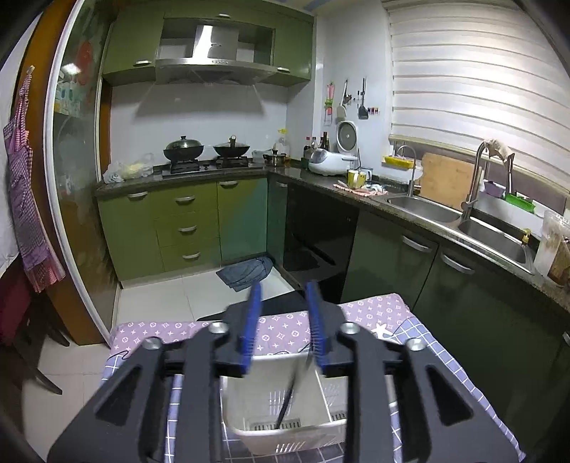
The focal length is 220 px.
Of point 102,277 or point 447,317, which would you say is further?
point 102,277

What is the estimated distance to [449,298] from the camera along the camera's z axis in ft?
1.93

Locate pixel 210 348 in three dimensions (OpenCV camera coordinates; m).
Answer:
(-0.025, 0.039, 0.065)

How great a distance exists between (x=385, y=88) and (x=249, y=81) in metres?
1.16

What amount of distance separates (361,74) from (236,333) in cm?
183.7

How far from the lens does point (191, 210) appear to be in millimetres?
1428

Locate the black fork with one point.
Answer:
[287,401]

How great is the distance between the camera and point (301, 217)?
134.1cm

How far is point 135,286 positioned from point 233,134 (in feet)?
5.21

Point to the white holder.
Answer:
(285, 424)

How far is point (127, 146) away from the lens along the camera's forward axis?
4.599ft

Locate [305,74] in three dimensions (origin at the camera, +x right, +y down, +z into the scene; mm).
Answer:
(199, -1414, 1572)

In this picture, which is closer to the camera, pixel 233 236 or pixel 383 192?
pixel 383 192

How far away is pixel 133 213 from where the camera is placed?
47.88 inches

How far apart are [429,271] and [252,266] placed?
1410mm

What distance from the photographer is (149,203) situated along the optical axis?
124.9cm

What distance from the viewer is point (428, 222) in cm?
68.6

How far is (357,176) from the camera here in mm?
1015

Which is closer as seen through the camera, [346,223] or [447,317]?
[447,317]
